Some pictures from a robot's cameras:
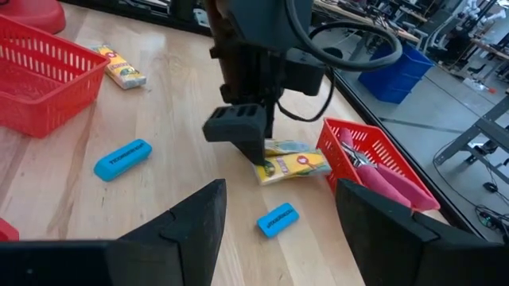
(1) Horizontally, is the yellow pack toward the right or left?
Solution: Left.
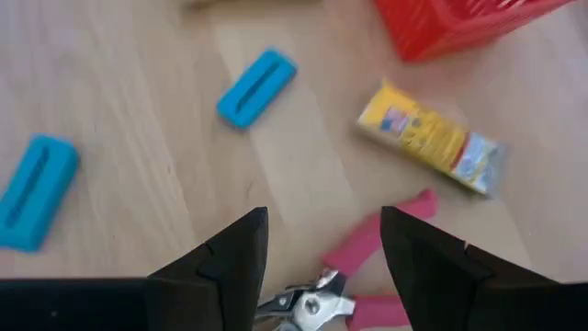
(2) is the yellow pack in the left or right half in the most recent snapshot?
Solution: Right.
